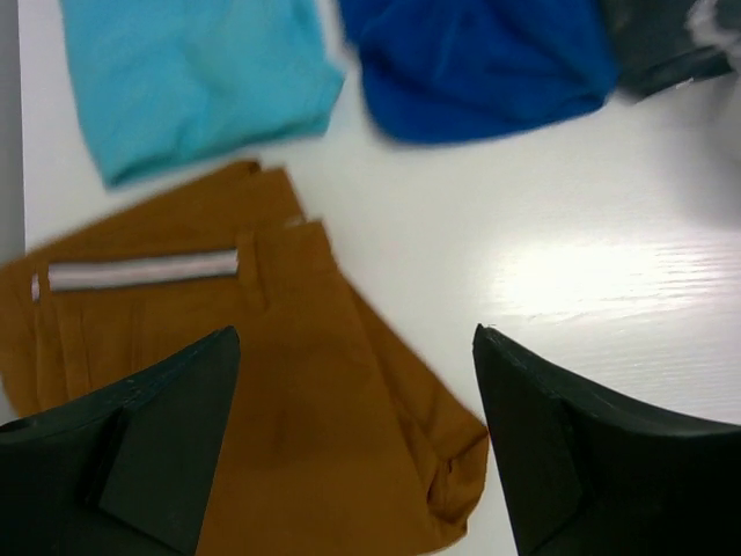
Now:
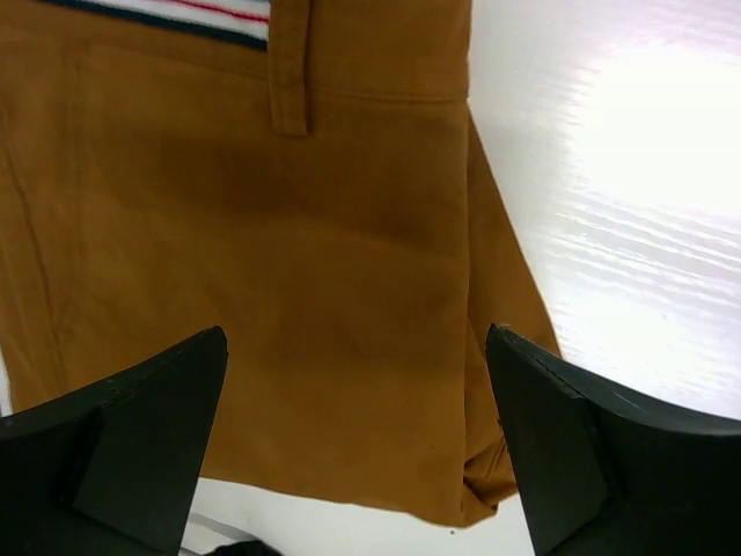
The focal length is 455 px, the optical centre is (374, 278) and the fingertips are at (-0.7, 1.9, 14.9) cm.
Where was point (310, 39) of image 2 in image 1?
[257, 261]
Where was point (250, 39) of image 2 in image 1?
[229, 275]
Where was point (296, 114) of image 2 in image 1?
[259, 299]
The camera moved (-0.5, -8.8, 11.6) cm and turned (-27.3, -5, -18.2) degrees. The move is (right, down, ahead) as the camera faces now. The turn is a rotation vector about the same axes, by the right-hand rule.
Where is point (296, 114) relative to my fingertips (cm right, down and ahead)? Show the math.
In image 1: (259, 299)
Lens distortion: small
Without the rotation = (259, 299) rotated by (27.3, 5, 18.2) degrees = (326, 38)
Parallax in y = 38 - 114 = -76 px
Pixels from centre = 38 - 278 = -240 px
Depth = (focal length * move down - pixels from centre * move ahead) / parallax = (455 * (-8.8) - (-240) * 11.6) / (-76) = (-4004 - (-2784)) / (-76) = -1220 / (-76) = 16.1 cm
Right of the camera = (x - centre x) * depth / focal length = (296 - 374) * 16.1 / 455 = -2.8 cm
Down from the camera = (y - centre y) * depth / focal length = (114 - 278) * 16.1 / 455 = -5.8 cm
From the fingertips = (right, down, depth) - fingertips = (-2.8, -5.8, 16.1) - (-0.7, 1.9, 14.9) = (-2.1, -7.7, 1.2) cm
Between the fingers? no
